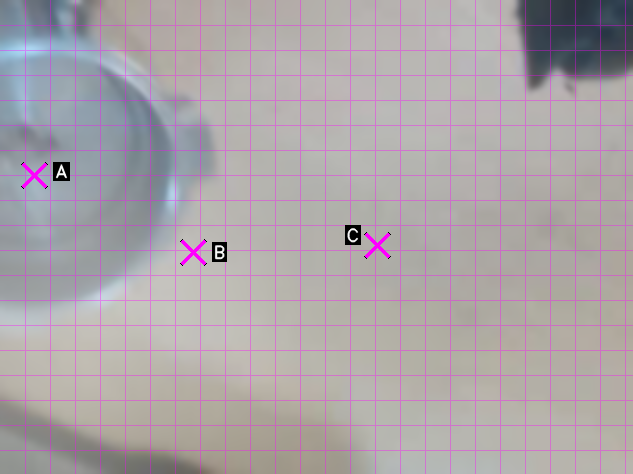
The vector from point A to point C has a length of 5 inches.
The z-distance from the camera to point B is 15 inches.
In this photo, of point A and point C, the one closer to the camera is point A.
